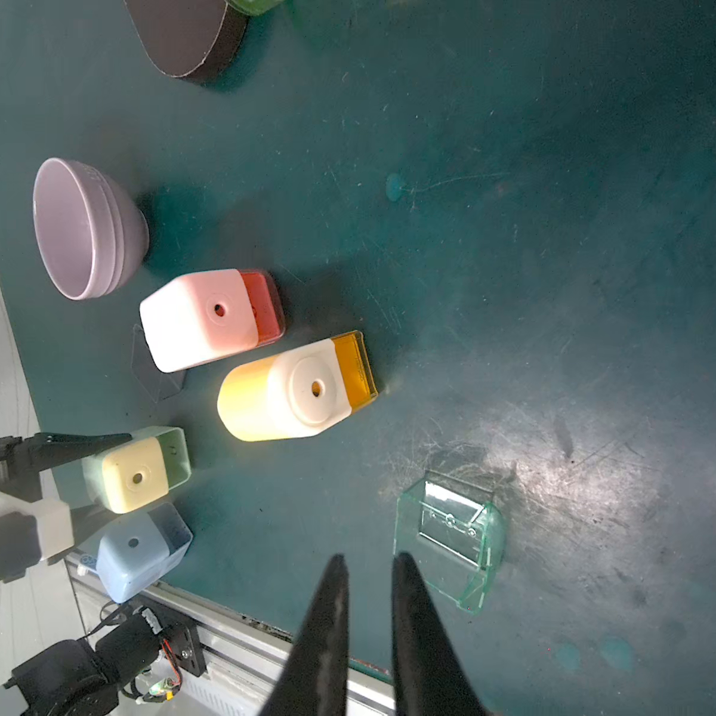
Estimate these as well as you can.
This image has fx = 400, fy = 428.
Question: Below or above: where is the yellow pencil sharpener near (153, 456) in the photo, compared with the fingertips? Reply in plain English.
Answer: The yellow pencil sharpener near (153, 456) appears above the fingertips in the photo.

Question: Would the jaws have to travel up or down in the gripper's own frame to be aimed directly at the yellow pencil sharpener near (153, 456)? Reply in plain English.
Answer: To aim directly at the yellow pencil sharpener near (153, 456), the end effector must shift, in its own frame, down.

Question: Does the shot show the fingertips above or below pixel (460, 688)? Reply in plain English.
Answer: The fingertips appear above pixel (460, 688) in the shot.

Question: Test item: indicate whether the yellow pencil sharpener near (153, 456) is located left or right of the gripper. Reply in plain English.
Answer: To line up with the yellow pencil sharpener near (153, 456), the gripper must shift left.

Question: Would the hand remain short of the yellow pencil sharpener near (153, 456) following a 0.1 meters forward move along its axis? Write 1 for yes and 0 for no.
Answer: 1

